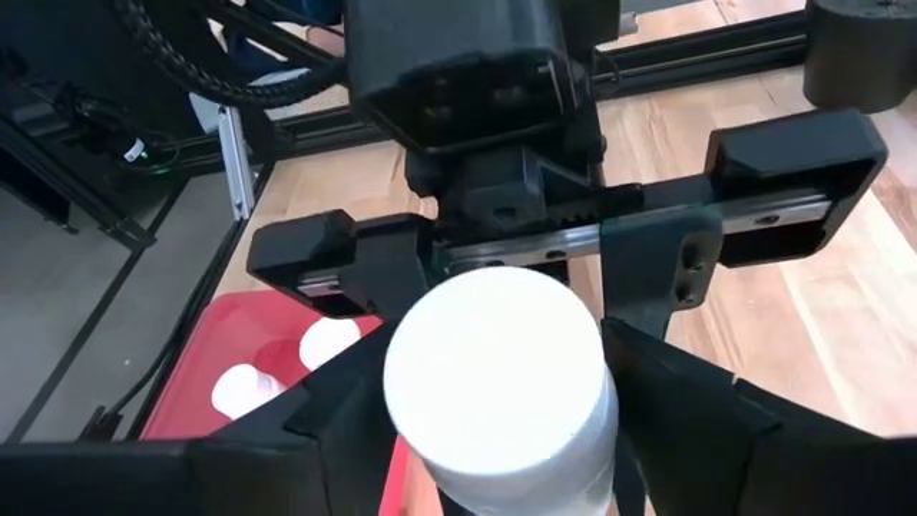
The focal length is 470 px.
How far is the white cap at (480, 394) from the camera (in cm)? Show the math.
Actual size ~ 3.4 cm
Opposite edges: (393, 417), (603, 363)
Apparent size = sqrt((603 - 393)**2 + (417 - 363)**2) = 217 px
Depth = focal length * actual size / apparent size = 470 * 3.4 / 217 = 7.4 cm
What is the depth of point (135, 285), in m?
1.898
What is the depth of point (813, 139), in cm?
10.9
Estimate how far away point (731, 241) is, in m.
0.146
